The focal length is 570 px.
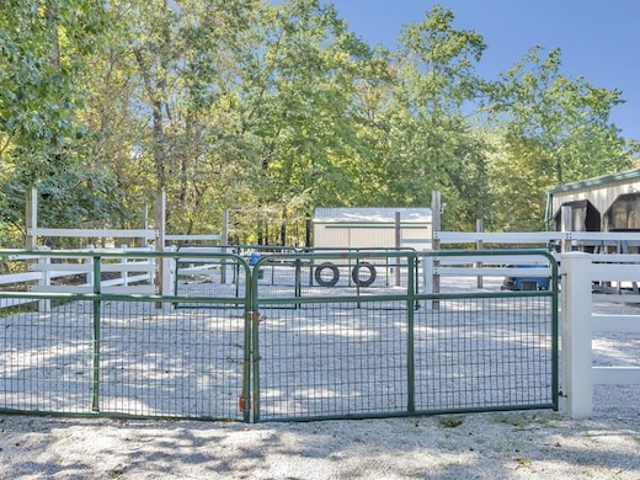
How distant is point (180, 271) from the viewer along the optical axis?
11534mm

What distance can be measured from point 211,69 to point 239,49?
4355 mm

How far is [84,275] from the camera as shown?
13.5 m

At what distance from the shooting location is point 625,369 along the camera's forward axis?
410 centimetres

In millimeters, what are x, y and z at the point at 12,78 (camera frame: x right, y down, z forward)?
(-3420, -1804, 6421)

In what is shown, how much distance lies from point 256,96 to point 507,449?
23786 millimetres

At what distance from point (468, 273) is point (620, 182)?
5.33 meters

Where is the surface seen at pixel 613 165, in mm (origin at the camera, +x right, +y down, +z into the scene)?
(16282, -4134, 31324)

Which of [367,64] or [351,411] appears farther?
[367,64]

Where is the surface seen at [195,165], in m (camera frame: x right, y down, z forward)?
(-3.94, -2.35, 18.09)

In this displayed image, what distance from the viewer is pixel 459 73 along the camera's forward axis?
1243 inches

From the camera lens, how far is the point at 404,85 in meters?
31.7

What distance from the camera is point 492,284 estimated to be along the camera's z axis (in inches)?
681

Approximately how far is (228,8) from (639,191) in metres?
12.7

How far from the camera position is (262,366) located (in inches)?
233

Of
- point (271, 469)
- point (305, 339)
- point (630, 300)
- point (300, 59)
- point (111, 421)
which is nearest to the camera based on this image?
point (271, 469)

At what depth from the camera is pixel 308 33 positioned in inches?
1149

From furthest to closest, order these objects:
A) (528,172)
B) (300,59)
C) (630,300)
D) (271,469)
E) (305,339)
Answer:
(528,172), (300,59), (630,300), (305,339), (271,469)

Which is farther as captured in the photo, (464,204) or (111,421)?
(464,204)

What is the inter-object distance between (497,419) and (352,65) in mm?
27710

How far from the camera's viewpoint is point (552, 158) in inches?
1239

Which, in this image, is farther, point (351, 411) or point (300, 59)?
point (300, 59)

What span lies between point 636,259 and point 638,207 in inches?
147
